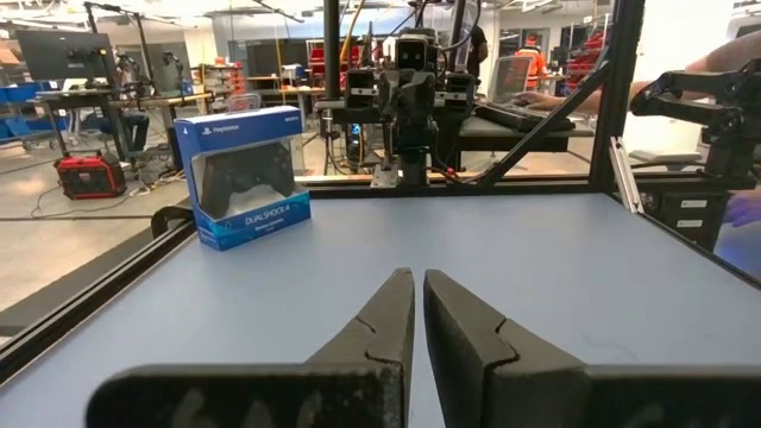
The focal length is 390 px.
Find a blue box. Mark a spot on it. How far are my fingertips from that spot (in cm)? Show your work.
Where the fingertips would meet: at (419, 286), depth ≈ 11.0 cm
Blue box: at (250, 200), depth ≈ 63.6 cm
Forward = object depth − fingertip depth = 63.6 − 11.0 = 52.6 cm
Right of the fingertips ≈ -23.1 cm
Down from the fingertips ≈ -5.0 cm
Total distance = √(forward² + right² + down²) = √(52.6² + (-23.1)² + (-5.0)²) = 57.7 cm
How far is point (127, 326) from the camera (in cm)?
42.3
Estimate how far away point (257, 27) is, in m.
4.891
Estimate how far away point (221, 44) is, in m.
4.942
